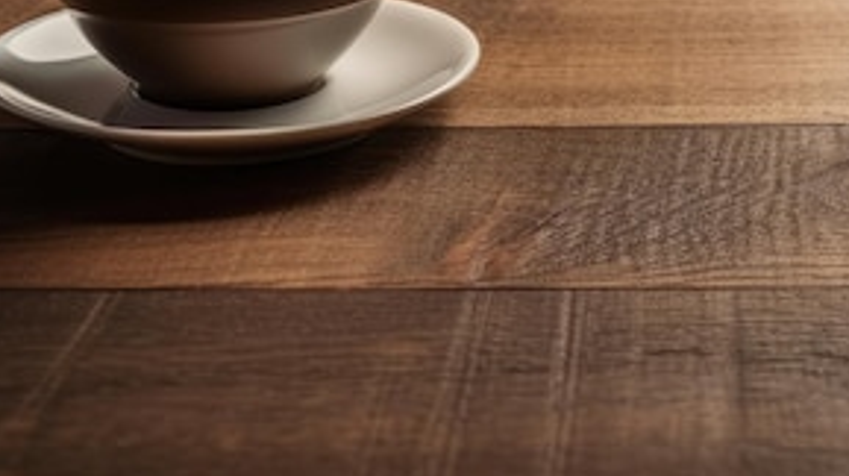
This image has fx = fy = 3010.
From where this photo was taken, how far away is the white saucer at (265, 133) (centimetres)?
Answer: 78.2 centimetres
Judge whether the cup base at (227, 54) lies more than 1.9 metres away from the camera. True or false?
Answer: false
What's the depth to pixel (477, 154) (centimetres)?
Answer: 81.2 centimetres
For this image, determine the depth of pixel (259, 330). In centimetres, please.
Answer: 70.2 centimetres
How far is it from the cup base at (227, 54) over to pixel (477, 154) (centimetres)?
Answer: 7.2 centimetres
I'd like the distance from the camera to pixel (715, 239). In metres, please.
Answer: 0.756 metres
